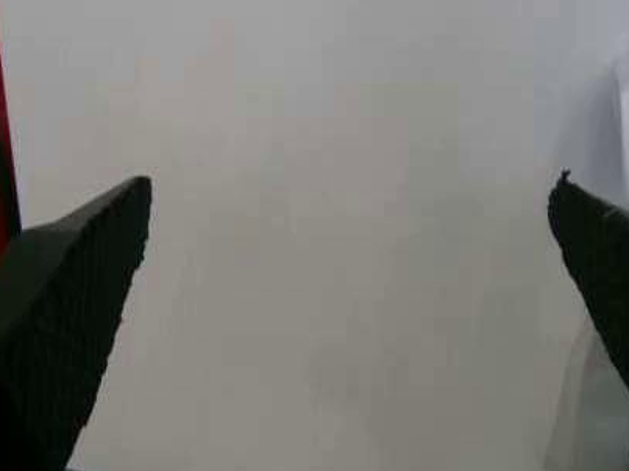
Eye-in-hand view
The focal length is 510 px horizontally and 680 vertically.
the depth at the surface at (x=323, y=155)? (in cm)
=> 52.3 cm
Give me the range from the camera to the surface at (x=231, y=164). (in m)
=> 0.546 m
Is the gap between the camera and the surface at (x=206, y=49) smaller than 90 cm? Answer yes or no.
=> Yes
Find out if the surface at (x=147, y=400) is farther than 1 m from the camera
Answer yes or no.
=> No
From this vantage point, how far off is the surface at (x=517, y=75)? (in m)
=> 0.468 m
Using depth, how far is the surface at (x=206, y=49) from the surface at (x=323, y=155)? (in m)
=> 0.147 m
